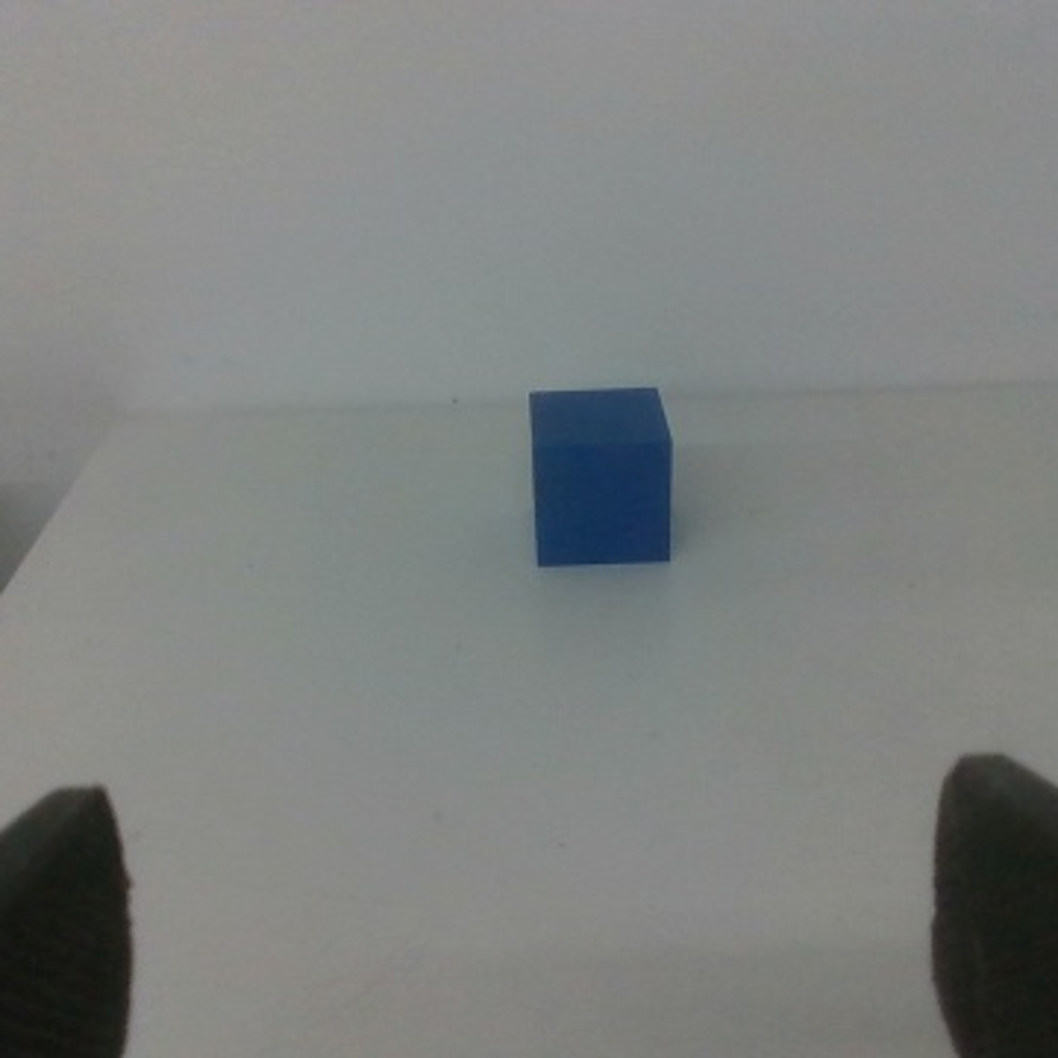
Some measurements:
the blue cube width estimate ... 4.9 cm
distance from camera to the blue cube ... 49.4 cm
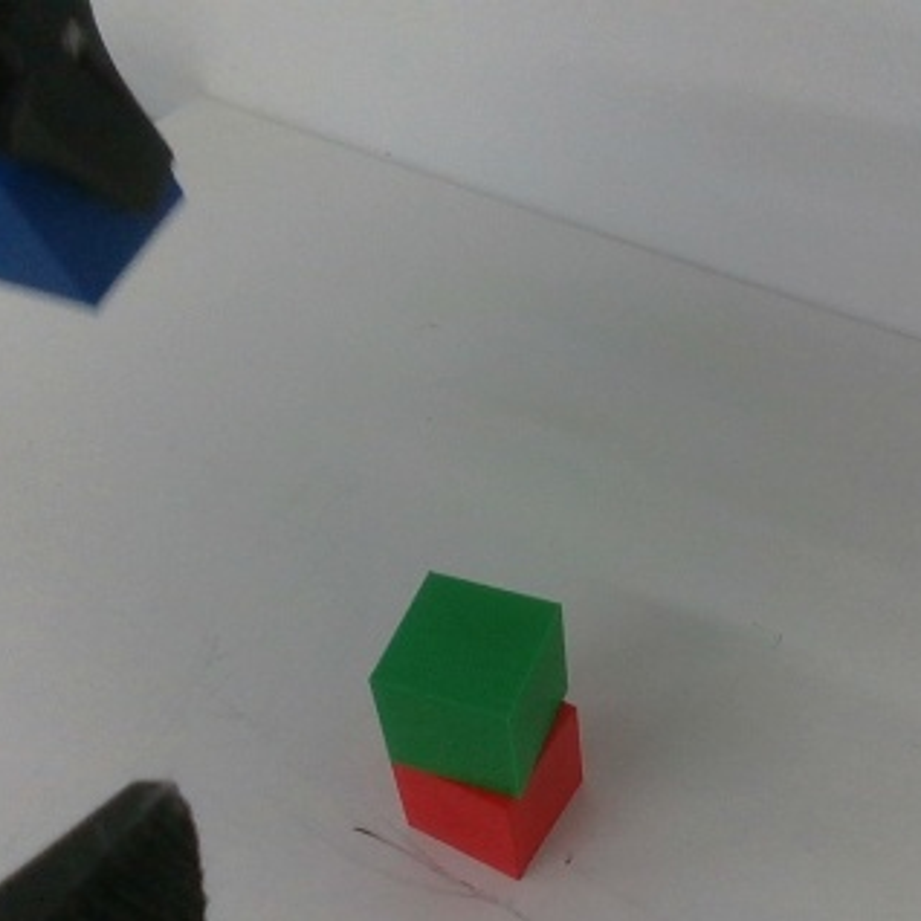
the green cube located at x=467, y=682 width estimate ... 6.2 cm
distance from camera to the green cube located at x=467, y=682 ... 41.5 cm
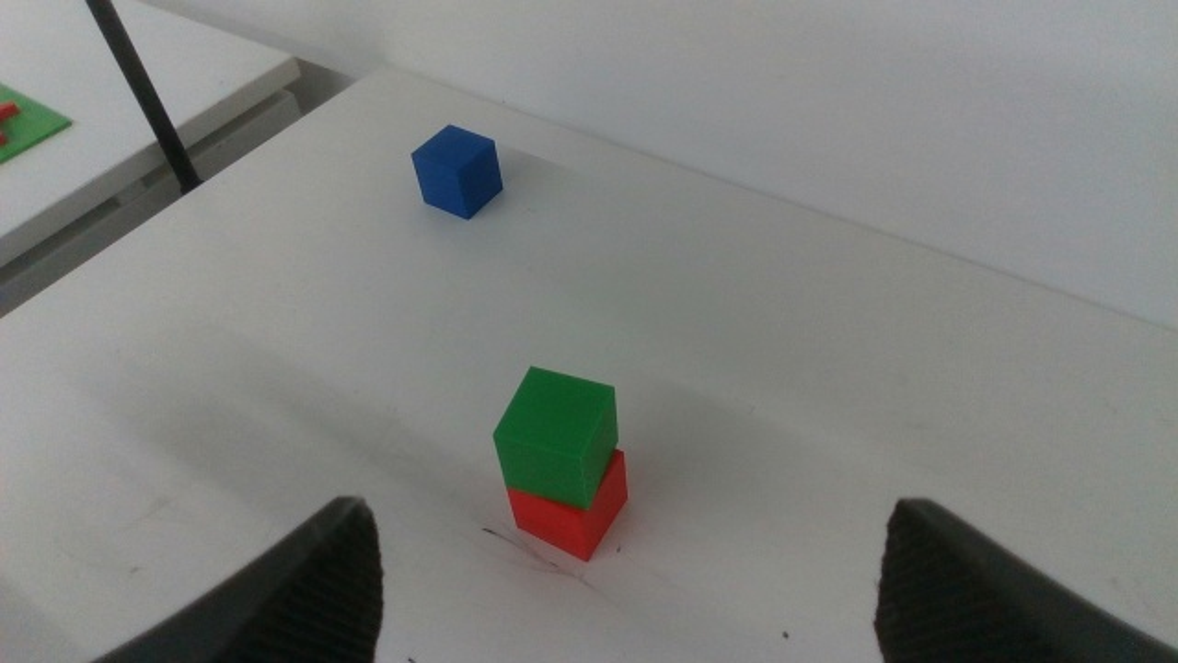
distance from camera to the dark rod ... 75.2 cm
